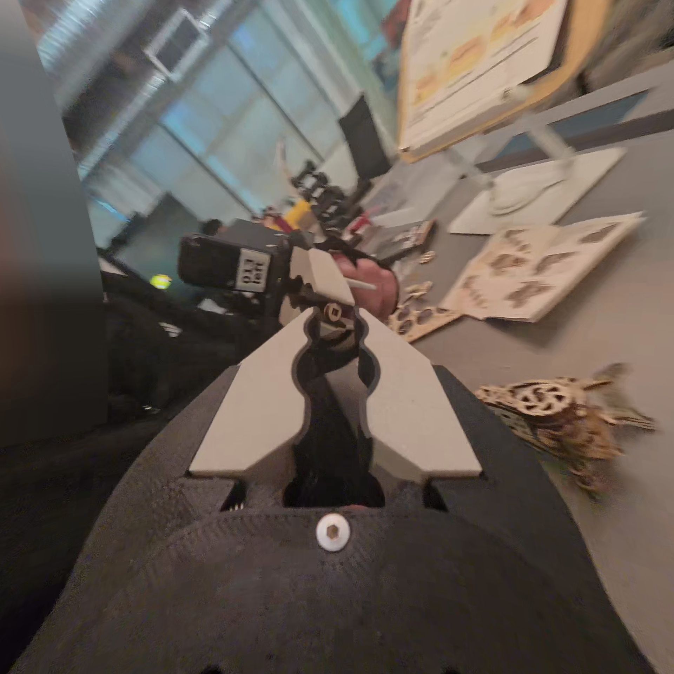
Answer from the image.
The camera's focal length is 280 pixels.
Depth of the surface at x=360, y=444 from the viewer, in mm? A rough figure will do. Number only.
Answer: 394
Depth of the bench near x=601, y=350 from the viewer, in mm? A rough figure will do. Number only.
Answer: 259
Depth of the wooden model near x=558, y=419 from the viewer, in mm? A rough figure will do. Number only.
Answer: 175
Depth of the surface at x=119, y=399 from the viewer, in mm? A rough figure will do. Number only.
Answer: 269
Depth of the surface at x=264, y=395 from the viewer, in mm? A rough figure will do. Number only.
Answer: 82
Depth of the surface at x=258, y=71 from the viewer, in mm? A rough figure will do. Number only.
Answer: 4306
